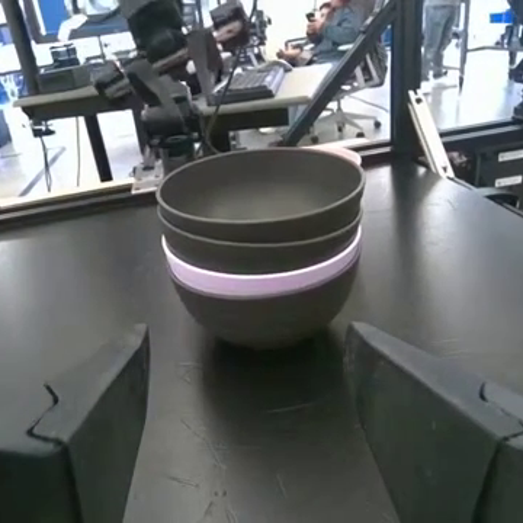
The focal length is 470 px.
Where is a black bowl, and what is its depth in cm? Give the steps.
Position in the image: (263, 321)
Opposite edges: (192, 315), (344, 301)
Apparent size = √((344 − 192)² + (315 − 301)²) = 153 px
True size ≈ 10.9 cm
Depth = focal length × true size / apparent size = 470 × 10.9 / 153 = 33.5 cm
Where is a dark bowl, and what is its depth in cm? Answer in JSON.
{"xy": [276, 195], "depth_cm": 41.1}
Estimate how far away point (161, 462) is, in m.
0.30
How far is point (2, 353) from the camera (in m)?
0.43
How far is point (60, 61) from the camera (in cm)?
121.5
